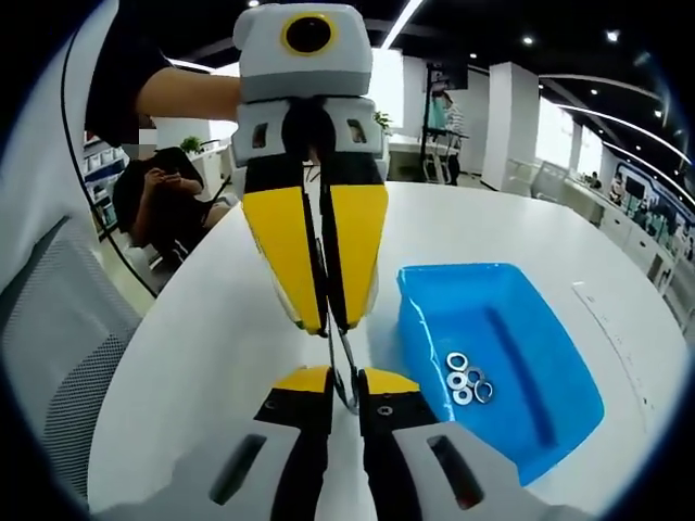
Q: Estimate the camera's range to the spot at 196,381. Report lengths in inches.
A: I'd say 5.3 inches.
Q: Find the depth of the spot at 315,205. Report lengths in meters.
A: 0.423 meters, roughly.
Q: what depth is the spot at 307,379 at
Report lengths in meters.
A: Looks like 0.091 meters.
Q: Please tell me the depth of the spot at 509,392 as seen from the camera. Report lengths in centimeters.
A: Its depth is about 12.3 centimeters.
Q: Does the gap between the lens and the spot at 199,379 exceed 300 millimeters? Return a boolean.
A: False
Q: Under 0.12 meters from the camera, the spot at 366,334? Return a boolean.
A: False
